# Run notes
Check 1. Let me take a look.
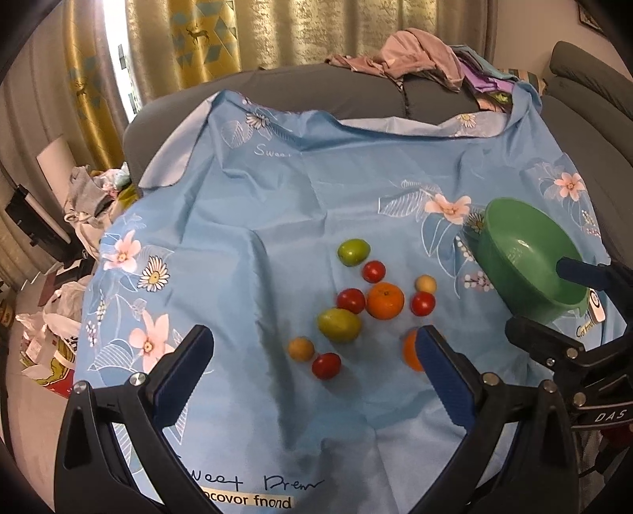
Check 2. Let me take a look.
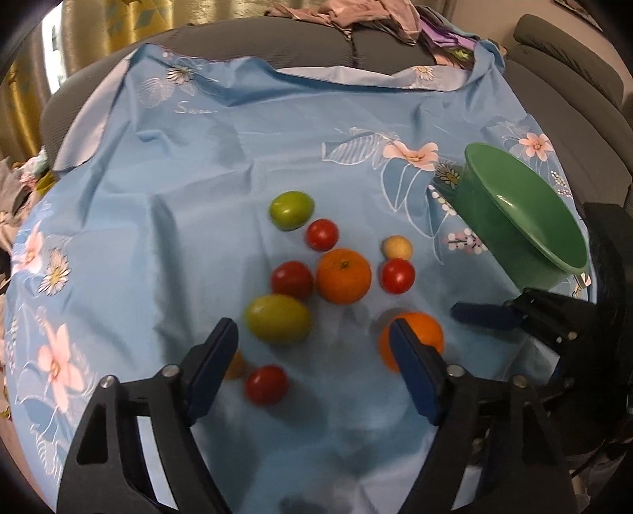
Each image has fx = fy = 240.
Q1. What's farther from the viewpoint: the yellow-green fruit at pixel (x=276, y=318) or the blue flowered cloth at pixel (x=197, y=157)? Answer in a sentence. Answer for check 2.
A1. I'd go with the blue flowered cloth.

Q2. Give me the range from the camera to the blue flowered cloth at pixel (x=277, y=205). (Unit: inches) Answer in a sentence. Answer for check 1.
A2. It's roughly 14 inches from the lens.

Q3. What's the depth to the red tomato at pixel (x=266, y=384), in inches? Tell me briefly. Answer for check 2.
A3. 5 inches.

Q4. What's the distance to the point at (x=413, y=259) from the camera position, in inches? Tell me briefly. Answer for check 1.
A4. Estimated at 12 inches.

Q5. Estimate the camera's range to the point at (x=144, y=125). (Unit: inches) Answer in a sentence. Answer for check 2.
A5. Its depth is about 11 inches.

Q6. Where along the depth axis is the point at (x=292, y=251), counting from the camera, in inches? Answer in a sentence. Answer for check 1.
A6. It's 13 inches away.

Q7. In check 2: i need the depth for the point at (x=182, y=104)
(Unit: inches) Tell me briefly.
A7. 13 inches from the camera.

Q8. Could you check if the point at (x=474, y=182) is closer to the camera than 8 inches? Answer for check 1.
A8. nope

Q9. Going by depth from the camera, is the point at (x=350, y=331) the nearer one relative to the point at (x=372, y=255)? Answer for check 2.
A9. yep

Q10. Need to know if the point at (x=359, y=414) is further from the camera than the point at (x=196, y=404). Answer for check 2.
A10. yep

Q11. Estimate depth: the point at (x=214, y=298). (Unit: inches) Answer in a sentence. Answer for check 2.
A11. I'd say 7 inches.

